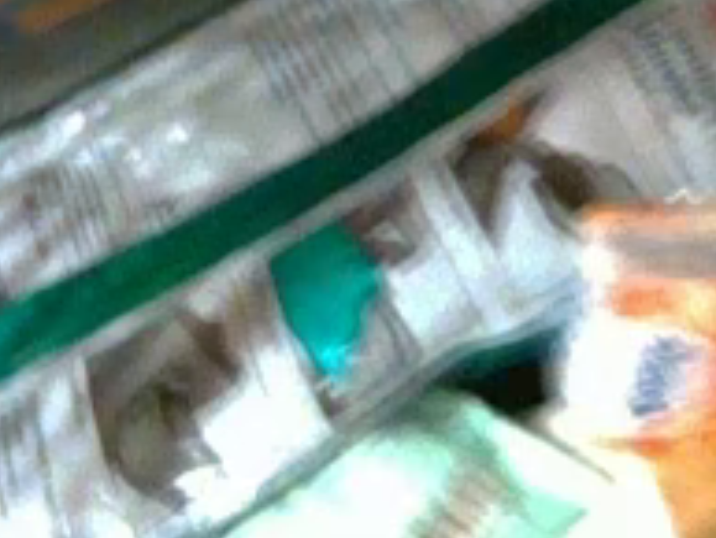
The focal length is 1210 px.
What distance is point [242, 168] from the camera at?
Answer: around 310 millimetres
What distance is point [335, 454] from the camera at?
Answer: around 263 millimetres
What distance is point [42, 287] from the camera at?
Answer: around 313 millimetres
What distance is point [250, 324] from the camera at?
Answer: around 282 millimetres
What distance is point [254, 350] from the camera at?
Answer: around 277 millimetres
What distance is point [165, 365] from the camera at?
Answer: around 286 millimetres
